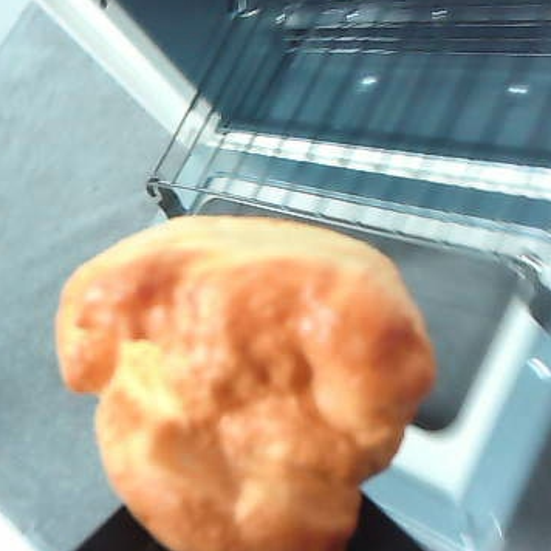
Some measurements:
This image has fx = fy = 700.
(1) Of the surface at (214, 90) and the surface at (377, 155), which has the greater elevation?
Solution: The surface at (214, 90) is higher.
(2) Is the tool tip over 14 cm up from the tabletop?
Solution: Yes
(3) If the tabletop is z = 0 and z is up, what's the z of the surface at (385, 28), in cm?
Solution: It's 3.3 cm up.
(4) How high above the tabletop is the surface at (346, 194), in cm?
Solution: It's 2.0 cm up.
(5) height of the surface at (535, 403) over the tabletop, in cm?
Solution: It's 0.0 cm up.
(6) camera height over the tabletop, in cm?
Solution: The camera is at 33.2 cm.
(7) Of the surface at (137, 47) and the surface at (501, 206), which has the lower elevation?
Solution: It's the surface at (501, 206).
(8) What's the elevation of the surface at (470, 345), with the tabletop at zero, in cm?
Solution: Its height is 0.0 cm.
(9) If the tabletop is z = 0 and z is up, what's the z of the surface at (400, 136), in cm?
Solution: It's 1.7 cm up.
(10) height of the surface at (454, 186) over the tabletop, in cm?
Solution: Its height is 3.4 cm.
